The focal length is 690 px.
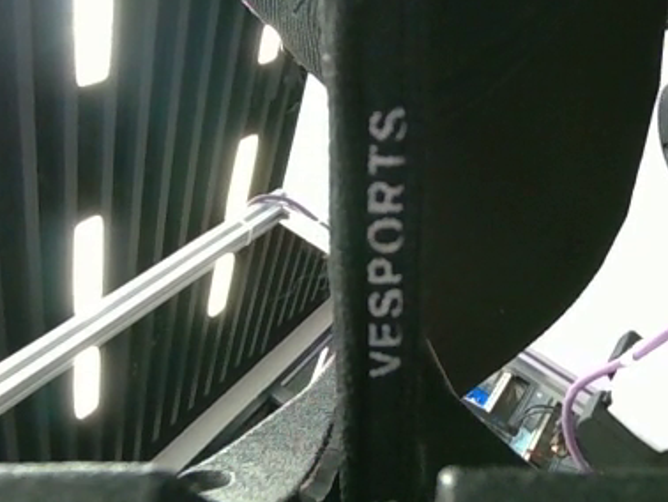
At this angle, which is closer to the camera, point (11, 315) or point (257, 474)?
point (257, 474)

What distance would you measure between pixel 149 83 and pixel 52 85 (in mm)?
386

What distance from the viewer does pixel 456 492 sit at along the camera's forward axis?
34mm

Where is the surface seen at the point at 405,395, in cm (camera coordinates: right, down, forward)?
(0.7, 1.5, 7.0)

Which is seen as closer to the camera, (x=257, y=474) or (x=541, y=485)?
(x=541, y=485)

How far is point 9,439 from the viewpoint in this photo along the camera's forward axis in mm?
3073

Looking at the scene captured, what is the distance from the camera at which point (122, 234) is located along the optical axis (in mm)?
2756

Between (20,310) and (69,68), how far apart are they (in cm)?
90.3

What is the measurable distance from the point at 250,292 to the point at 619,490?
159.03 inches

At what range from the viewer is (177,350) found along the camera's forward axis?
3.792m

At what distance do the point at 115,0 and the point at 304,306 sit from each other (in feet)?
8.754

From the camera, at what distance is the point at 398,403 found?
0.071 metres

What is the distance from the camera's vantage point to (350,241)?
0.201 feet

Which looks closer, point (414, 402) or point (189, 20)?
point (414, 402)

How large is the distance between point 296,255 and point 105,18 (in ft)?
7.314

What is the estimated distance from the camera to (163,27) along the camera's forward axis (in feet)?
7.749

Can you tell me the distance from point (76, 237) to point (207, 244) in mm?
1711

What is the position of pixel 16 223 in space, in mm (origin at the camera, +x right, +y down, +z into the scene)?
(-983, -85, 2279)

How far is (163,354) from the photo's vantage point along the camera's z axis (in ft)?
12.179

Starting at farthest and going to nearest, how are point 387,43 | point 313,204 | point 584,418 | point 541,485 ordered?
point 313,204
point 584,418
point 387,43
point 541,485

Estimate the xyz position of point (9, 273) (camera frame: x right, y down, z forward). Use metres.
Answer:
(-1.065, 0.075, 2.415)

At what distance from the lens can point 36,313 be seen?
255.9cm

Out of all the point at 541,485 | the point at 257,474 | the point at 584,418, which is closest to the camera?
the point at 541,485
